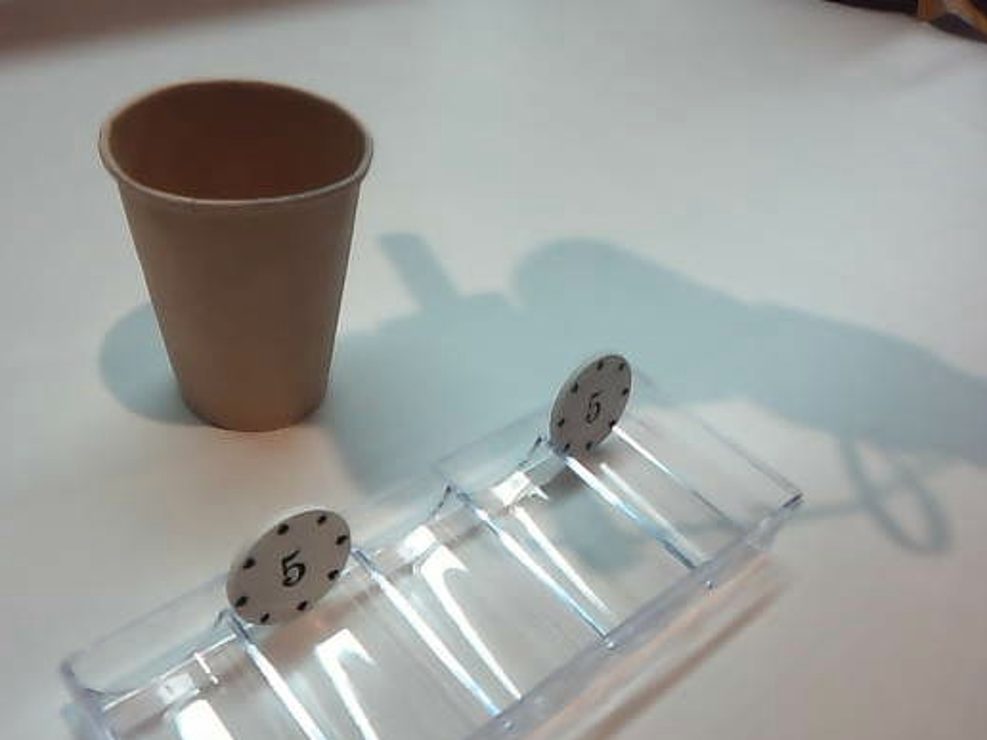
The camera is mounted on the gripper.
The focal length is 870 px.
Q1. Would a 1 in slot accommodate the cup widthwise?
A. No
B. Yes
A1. A. No

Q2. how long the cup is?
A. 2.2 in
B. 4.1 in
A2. B. 4.1 in

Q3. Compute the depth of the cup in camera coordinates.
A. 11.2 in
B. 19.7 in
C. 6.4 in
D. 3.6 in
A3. A. 11.2 in

